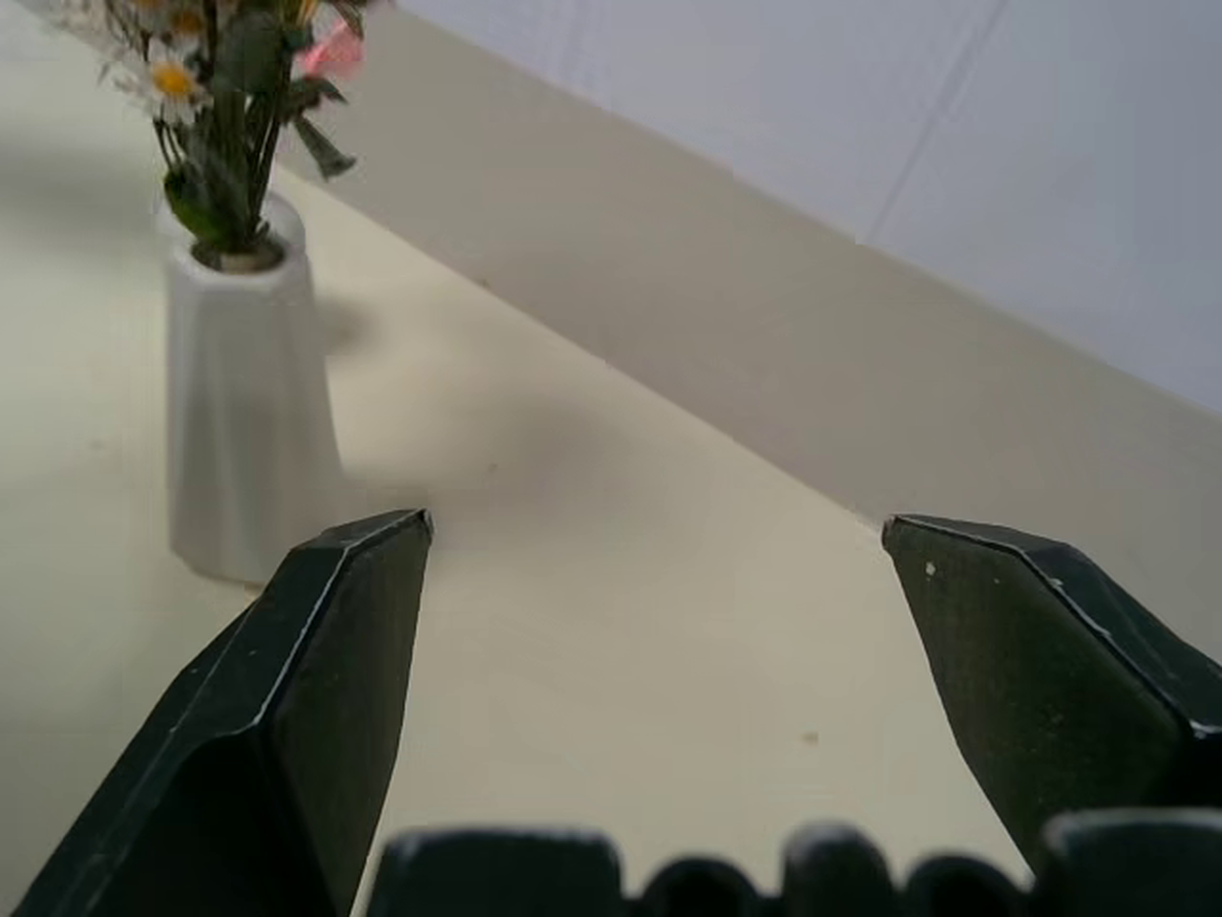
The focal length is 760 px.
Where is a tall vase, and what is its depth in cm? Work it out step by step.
Position in the image: (256, 476)
Edge pixels: (168, 412), (328, 407)
Size in pixels = √((328 − 168)² + (412 − 407)²) = 160 px
Physical size ≈ 5.6 cm
Depth = focal length × physical size ÷ size in pixels = 760 × 5.6 ÷ 160 = 26.6 cm
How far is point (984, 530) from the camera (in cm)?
8.7
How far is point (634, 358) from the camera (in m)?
0.558
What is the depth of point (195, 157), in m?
0.236
